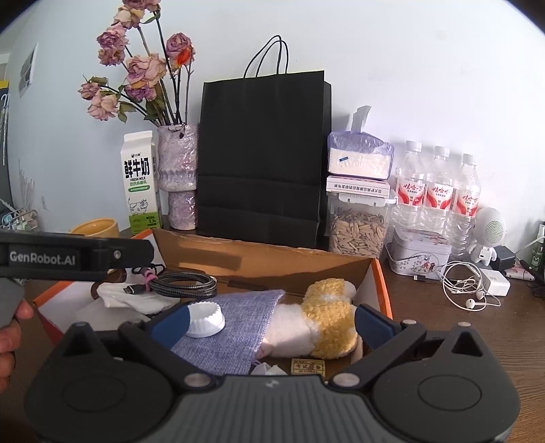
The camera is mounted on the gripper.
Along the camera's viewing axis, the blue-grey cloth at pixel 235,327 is 21.1 centimeters out.
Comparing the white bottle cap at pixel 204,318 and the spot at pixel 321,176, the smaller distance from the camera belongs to the white bottle cap at pixel 204,318.
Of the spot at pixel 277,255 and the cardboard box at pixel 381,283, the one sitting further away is the spot at pixel 277,255.
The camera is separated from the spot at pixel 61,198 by 94.0 centimeters.
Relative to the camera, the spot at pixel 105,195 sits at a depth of 78.9 centimeters.
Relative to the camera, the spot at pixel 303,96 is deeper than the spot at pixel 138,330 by 29.0 centimeters.
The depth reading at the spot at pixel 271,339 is 20.3 centimeters.
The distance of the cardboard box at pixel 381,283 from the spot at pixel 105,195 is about 94.9 centimeters.
